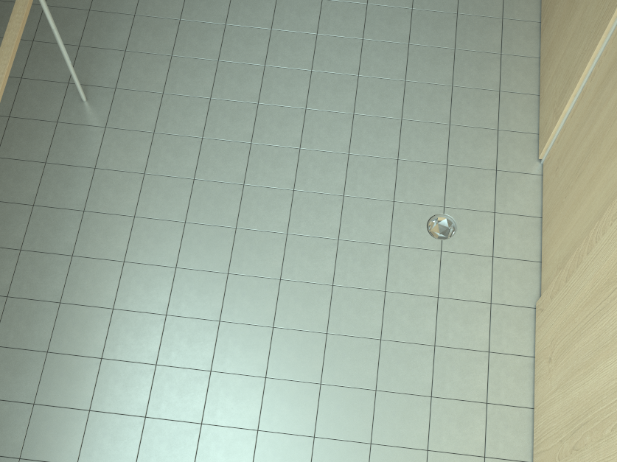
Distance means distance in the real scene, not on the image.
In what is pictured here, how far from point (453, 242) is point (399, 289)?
492mm

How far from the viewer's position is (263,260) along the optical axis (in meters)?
4.00

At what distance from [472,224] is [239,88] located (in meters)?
1.83

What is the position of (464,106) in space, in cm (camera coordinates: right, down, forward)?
(106, -80, 466)

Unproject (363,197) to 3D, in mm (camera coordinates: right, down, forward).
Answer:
(350, -196, 4258)

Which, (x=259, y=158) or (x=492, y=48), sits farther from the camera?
(x=492, y=48)

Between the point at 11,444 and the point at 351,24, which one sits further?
the point at 351,24

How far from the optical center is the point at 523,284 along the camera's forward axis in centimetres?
392

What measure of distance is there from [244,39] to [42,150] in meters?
1.59

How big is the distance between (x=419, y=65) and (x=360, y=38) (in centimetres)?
46

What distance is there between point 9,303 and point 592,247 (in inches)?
128

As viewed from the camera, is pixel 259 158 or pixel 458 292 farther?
pixel 259 158

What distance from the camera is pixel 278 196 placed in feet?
14.0

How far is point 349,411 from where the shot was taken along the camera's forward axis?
3456 mm

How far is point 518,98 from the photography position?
4706 mm

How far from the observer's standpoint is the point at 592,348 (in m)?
2.85

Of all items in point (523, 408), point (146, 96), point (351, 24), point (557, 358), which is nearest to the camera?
point (557, 358)

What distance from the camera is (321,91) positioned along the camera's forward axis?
15.5ft

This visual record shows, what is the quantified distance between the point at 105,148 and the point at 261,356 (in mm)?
1792

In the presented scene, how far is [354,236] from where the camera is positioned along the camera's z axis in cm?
410

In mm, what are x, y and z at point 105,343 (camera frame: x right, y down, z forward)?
(-1201, 644, 3680)

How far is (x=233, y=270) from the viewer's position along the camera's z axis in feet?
13.0

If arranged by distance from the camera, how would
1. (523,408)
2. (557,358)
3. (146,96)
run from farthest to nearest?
1. (146,96)
2. (523,408)
3. (557,358)
